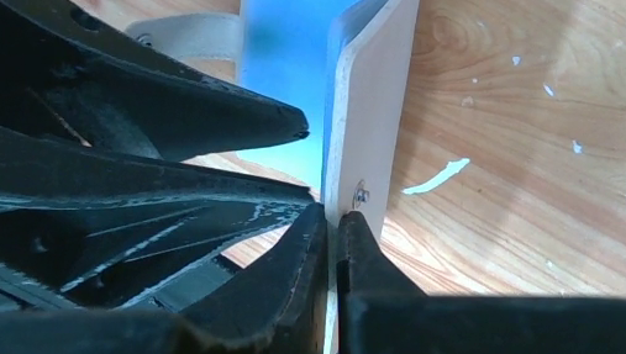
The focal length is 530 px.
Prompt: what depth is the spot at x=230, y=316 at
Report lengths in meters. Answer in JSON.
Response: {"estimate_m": 0.076}

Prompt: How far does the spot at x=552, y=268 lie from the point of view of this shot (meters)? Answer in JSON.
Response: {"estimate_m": 0.190}

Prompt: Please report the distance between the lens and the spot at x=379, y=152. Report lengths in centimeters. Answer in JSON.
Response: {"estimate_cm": 16.8}

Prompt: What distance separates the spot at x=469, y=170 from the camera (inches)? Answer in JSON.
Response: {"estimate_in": 7.6}

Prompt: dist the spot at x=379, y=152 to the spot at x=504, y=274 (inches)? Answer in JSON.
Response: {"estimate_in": 3.1}

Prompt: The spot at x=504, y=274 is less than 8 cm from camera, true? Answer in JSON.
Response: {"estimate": false}

